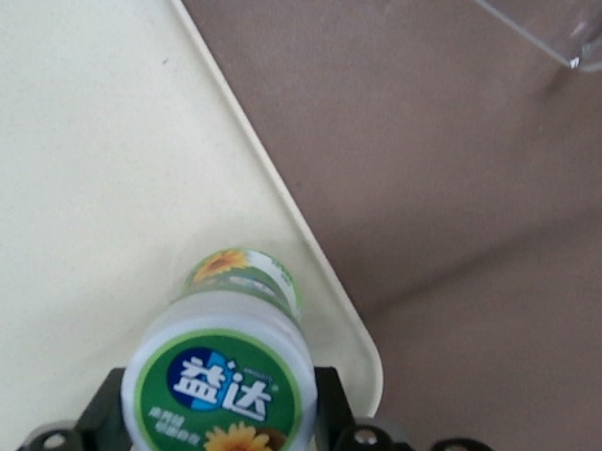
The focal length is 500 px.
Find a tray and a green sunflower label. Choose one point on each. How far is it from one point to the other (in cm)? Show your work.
Tray: pixel (51, 149), depth ≈ 21.6 cm
Green sunflower label: pixel (220, 409), depth ≈ 13.6 cm
Offset in the image plane ≈ 11.4 cm
Depth offset = 21.6 - 13.6 = 8.0 cm
Straight-line distance = sqrt(offset in the image plane^2 + depth offset^2) = sqrt(11.4^2 + 8.0^2) = 13.9 cm
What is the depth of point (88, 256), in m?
0.219
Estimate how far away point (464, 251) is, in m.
0.214
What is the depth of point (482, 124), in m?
0.209
